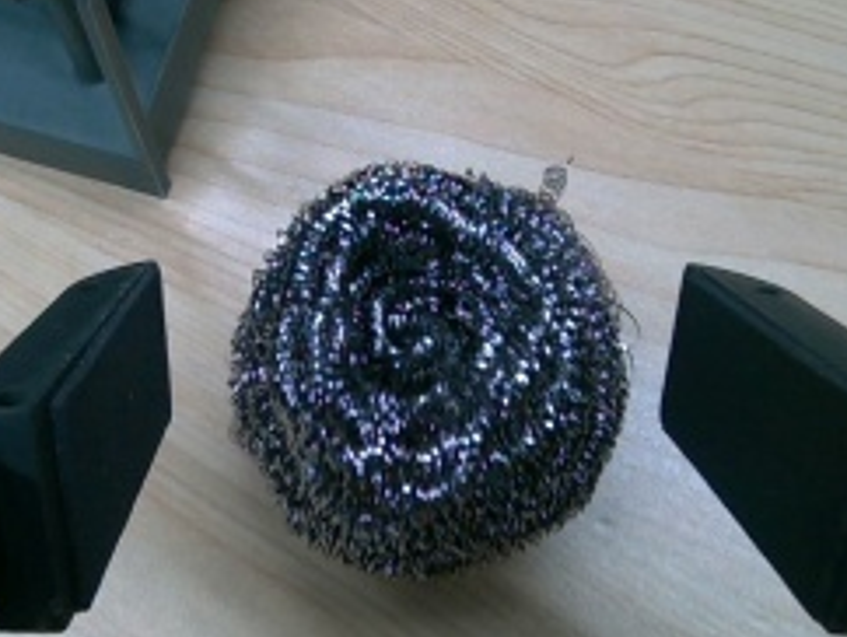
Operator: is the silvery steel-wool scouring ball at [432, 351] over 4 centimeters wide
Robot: Yes.
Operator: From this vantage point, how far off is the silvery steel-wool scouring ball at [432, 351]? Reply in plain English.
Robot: Maybe 10.6 centimeters.
